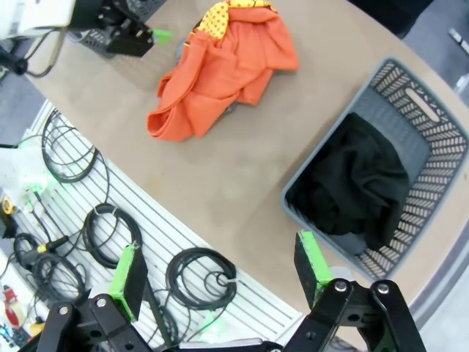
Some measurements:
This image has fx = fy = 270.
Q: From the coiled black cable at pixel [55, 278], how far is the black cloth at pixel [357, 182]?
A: 88.4 centimeters
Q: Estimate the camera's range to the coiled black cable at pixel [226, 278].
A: 62.7 centimeters
